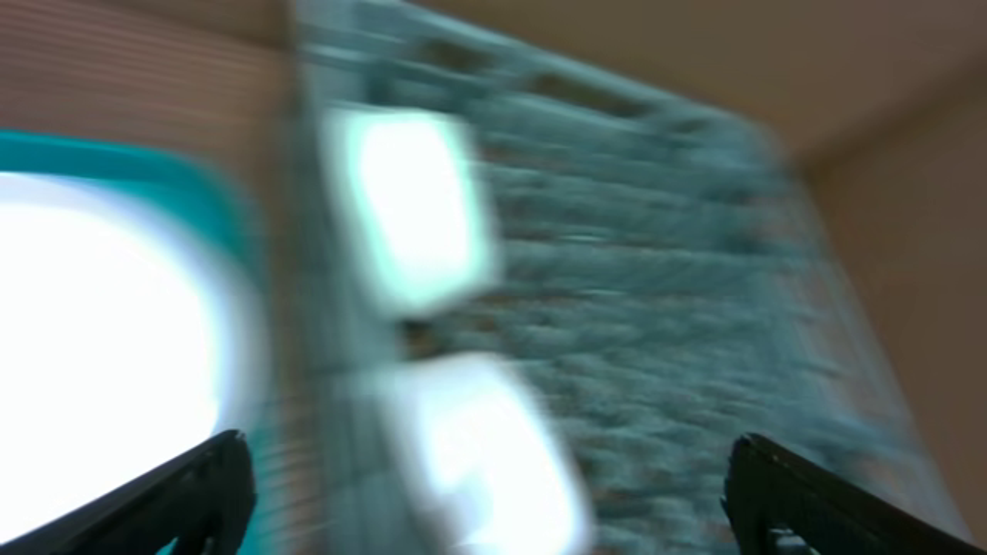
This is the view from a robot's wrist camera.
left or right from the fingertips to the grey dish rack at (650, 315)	right
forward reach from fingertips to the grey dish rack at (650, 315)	308 mm
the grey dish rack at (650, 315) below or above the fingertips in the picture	above
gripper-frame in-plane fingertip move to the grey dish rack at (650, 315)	right 137 mm, down 140 mm
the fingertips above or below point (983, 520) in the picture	above
